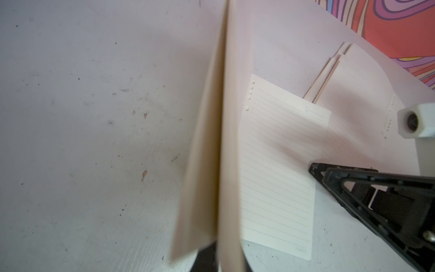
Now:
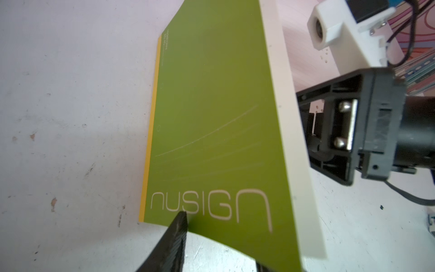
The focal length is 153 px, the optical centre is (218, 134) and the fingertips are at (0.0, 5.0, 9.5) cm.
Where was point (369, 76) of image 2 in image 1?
out of view
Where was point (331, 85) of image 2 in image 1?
[433, 184]
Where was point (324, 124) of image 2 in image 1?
[412, 213]
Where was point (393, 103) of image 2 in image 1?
out of view
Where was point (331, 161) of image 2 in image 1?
[417, 249]
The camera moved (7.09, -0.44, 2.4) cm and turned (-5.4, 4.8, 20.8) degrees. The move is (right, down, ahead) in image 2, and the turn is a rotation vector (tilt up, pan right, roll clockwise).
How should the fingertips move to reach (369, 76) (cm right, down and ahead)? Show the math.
Same point in image 1: out of view, so can't triangulate
Estimated depth ~ 8.9 cm
Right of the camera ~ 8.9 cm
Down from the camera ~ -3.2 cm
From the fingertips = (right, down, depth) - fingertips = (8.9, -3.2, 8.9) - (0.0, 5.0, 9.5) = (8.9, -8.2, -0.6) cm
If I closed now, would that point be between the fingertips? no
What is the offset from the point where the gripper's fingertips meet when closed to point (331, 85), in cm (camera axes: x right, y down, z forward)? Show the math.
Same point in image 1: (433, 184)
Lens distortion: small
With the camera's turn undone = (433, 184) rotated by (5.4, -4.8, -20.8) degrees = (399, 96)
Disparity in x = 399 - 331 = 68 px
Pixels from centre = 399 - 218 = 181 px
Depth = (focal length * move right - pixels from centre * move ahead) / disparity = (153 * 7.09 - 181 * 2.4) / 68 = (1084.77 - 434.4) / 68 = 650.37 / 68 = 9.6 cm
Right of the camera ~ 7.1 cm
Down from the camera ~ -2.8 cm
From the fingertips = (right, down, depth) - fingertips = (7.1, -2.8, 9.6) - (0.0, 5.0, 9.5) = (7.1, -7.8, 0.1) cm
If I closed now, would that point be between the fingertips? no
